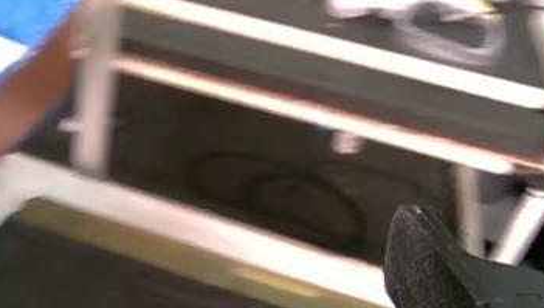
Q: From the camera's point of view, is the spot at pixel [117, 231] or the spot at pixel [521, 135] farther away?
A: The spot at pixel [521, 135].
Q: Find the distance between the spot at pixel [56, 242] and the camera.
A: 24.2 inches.
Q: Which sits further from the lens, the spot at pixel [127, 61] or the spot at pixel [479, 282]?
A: The spot at pixel [127, 61].
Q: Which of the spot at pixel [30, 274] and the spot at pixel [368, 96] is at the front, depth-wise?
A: The spot at pixel [30, 274].
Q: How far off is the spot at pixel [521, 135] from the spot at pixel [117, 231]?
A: 28.1 inches.
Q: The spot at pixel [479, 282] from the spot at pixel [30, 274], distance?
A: 20.3 inches.
